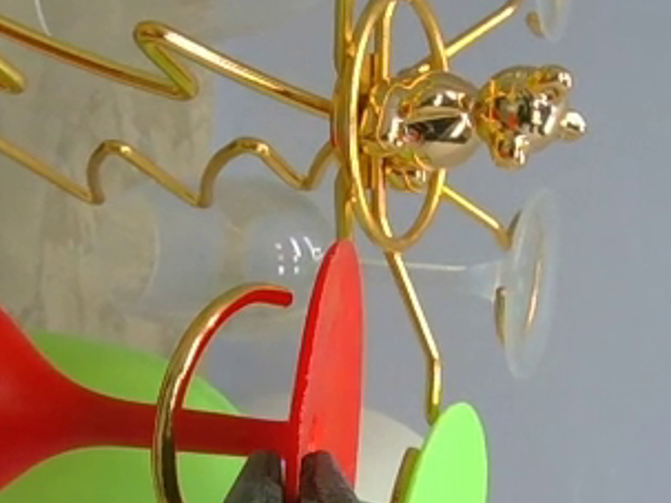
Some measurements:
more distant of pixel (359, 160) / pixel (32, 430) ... Pixel (359, 160)
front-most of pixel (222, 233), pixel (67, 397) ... Pixel (67, 397)
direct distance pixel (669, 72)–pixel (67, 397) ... 489 millimeters
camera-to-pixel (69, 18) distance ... 525 millimeters
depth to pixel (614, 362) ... 575 millimeters
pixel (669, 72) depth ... 551 millimeters
